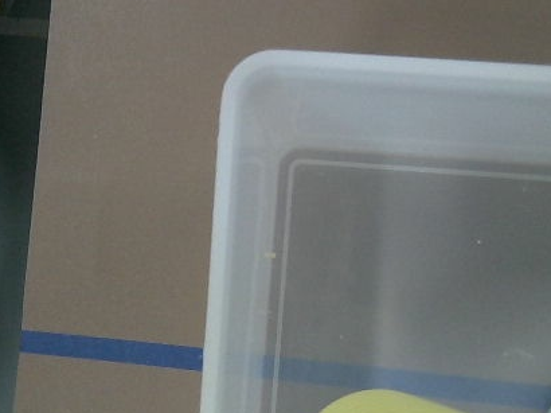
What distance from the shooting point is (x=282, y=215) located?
0.908ft

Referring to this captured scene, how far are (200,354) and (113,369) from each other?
0.040 metres

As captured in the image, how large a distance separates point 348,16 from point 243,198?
0.128 metres

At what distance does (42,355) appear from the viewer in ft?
0.916

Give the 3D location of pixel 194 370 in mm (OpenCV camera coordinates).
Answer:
(-36, 73, 274)

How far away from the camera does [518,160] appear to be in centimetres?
27.0

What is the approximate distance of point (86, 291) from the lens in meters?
0.280

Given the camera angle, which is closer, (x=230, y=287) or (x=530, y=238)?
(x=230, y=287)

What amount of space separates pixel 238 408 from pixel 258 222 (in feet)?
0.311

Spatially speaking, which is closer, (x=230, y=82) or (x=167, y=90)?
(x=230, y=82)

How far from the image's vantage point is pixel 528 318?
26.7 centimetres

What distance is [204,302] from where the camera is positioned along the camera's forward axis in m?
0.276

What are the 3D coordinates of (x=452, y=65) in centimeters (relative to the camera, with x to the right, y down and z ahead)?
(4.8, -3.9, 17.3)

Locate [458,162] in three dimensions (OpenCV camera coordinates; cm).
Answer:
(7.9, -1.9, 27.3)

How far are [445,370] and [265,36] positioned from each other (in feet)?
0.545

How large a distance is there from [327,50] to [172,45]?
0.231ft

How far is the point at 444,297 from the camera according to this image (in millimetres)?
270

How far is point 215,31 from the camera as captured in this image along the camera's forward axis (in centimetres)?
28.6

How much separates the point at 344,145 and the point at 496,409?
0.129 m

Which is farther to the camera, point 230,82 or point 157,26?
point 157,26

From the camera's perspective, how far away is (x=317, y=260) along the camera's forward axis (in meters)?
0.275
